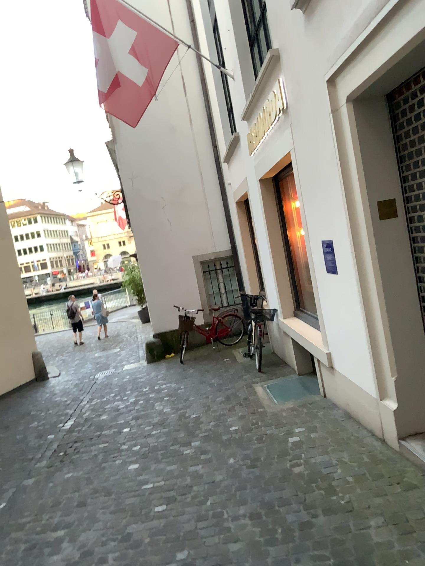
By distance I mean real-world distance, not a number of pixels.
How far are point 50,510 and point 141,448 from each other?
1109 millimetres

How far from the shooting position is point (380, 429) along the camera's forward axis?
3.37 meters

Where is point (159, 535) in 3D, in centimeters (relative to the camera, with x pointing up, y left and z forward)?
(-157, 32, 287)

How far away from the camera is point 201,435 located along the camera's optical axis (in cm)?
455

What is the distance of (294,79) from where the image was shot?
389 centimetres

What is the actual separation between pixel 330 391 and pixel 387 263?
1931mm

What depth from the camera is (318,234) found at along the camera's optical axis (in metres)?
4.09

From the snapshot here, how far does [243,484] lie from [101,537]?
0.98 metres

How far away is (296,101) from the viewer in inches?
154

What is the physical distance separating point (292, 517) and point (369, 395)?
3.99 feet

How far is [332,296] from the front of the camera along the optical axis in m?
4.05

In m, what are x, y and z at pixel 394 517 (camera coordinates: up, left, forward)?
(-1.26, -0.95, 2.47)

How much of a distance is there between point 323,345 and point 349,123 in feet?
7.32

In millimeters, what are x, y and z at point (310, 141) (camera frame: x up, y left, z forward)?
(1067, -775, 3729)

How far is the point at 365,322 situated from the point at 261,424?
1.67 m

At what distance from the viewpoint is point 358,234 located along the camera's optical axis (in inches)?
127

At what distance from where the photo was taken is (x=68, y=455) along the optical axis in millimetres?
4828

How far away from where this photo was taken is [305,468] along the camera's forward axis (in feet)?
10.8

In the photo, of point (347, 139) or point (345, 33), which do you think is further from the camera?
point (347, 139)
